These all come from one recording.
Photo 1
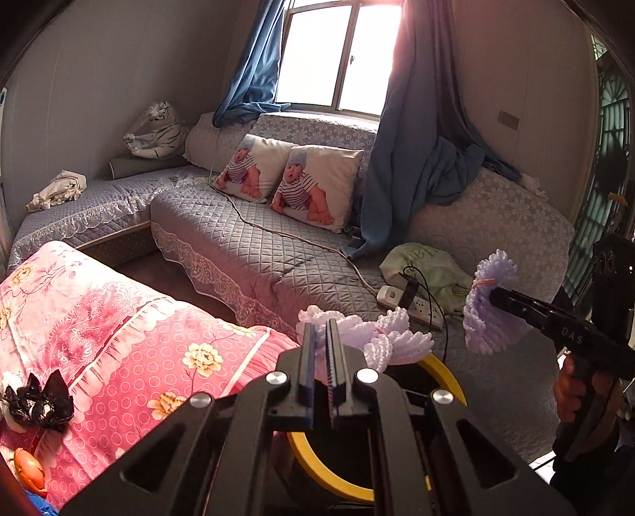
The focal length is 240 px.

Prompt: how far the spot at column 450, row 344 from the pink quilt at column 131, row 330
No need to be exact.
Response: Approx. 26 inches

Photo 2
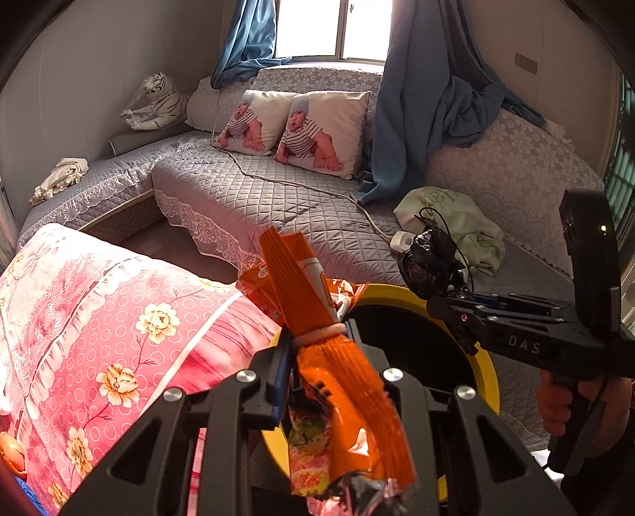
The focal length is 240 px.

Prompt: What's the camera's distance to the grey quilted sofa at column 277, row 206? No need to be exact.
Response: Approx. 26 inches

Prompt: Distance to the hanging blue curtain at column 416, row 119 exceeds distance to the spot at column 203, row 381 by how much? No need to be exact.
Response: Approx. 21 inches

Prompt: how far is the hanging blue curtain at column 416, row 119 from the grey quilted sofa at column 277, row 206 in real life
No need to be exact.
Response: Approx. 24 inches

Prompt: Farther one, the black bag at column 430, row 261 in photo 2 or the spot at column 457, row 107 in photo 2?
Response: The spot at column 457, row 107 in photo 2

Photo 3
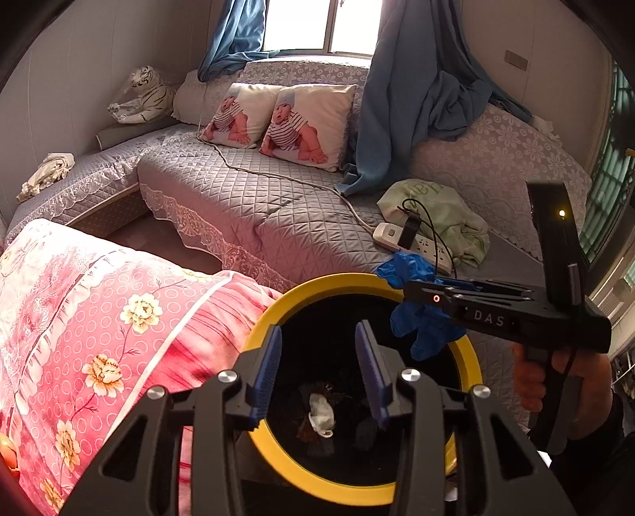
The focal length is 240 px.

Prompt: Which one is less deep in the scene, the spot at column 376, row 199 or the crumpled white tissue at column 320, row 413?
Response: The crumpled white tissue at column 320, row 413

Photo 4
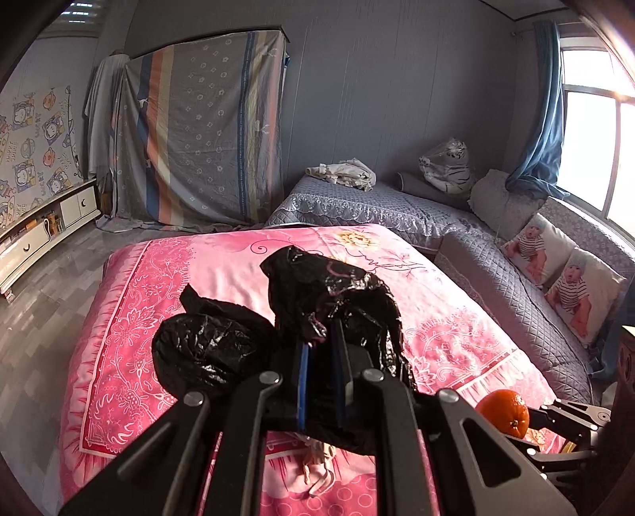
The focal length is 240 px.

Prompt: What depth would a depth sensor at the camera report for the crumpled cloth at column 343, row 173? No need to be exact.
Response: Approx. 65 inches

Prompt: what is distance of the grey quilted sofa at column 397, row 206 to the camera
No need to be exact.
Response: Approx. 55 inches

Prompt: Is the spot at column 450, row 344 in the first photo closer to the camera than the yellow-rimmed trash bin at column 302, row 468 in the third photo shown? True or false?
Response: False

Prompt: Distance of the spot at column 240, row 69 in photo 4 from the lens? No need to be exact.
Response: Approx. 48 inches

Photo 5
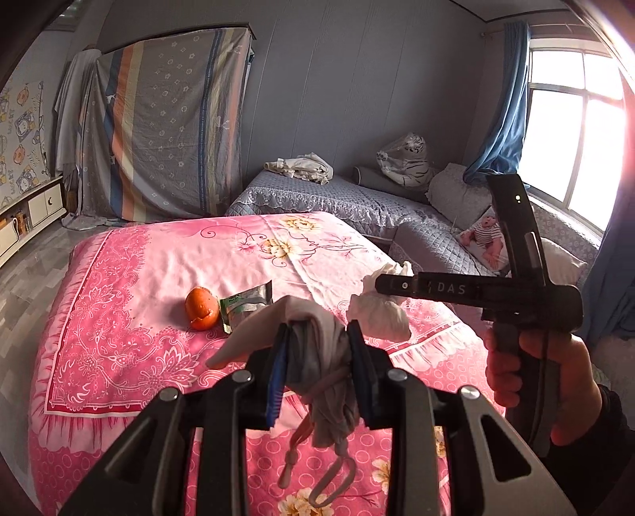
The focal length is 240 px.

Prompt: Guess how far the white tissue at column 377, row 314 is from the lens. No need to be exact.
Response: Approx. 9 inches

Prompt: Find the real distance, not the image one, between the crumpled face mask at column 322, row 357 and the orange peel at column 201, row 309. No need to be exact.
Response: Approx. 10 inches

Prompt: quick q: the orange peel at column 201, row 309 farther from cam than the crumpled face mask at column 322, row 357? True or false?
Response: True

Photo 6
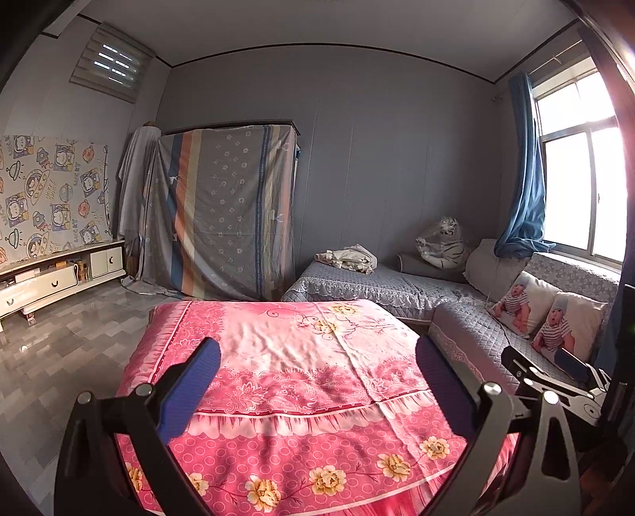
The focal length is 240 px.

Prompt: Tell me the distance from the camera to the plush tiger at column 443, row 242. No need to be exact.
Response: Approx. 84 inches

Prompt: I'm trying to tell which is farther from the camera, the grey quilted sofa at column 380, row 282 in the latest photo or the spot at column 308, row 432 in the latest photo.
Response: The grey quilted sofa at column 380, row 282 in the latest photo

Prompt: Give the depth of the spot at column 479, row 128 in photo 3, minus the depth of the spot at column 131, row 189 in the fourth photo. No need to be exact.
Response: -40 inches

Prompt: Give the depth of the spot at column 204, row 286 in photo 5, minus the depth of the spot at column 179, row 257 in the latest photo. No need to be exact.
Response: -68 inches

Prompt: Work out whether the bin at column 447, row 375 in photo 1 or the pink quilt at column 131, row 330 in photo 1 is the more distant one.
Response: The bin

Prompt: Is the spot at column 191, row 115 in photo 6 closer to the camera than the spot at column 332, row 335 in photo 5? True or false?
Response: False

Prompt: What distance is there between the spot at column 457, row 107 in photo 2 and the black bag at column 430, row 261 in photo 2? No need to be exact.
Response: Approx. 34 inches

